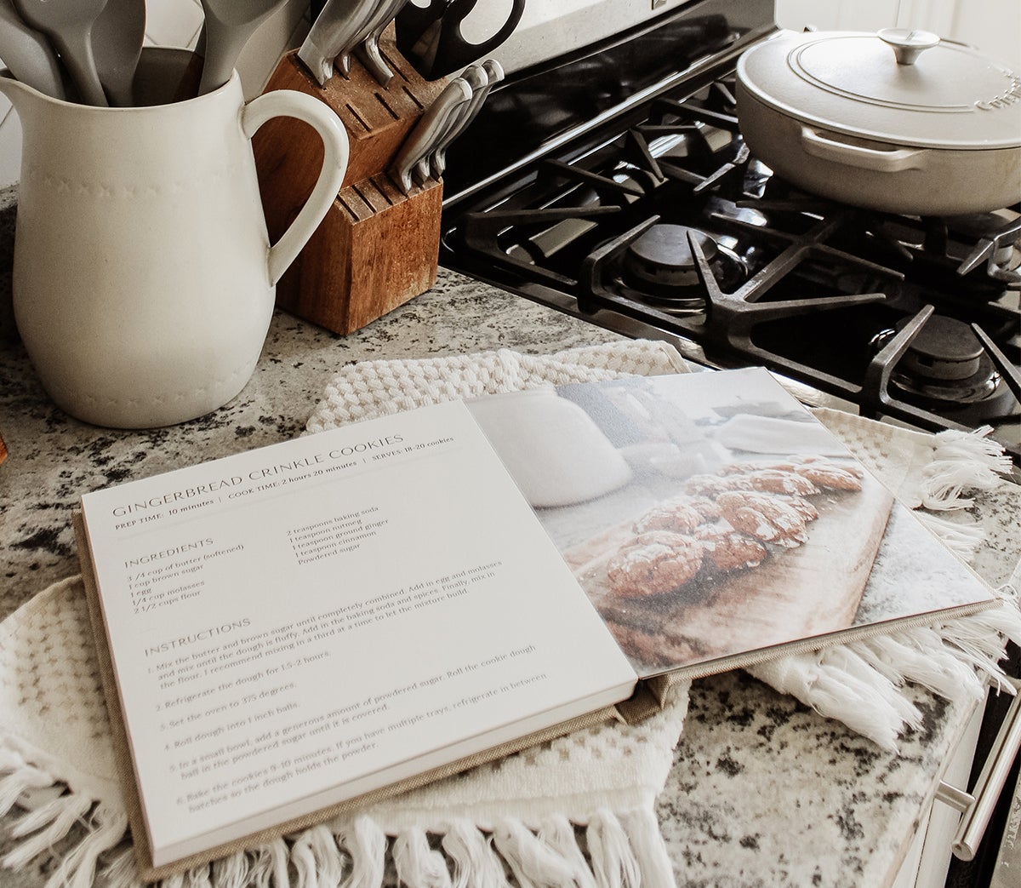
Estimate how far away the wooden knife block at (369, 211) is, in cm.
64.7
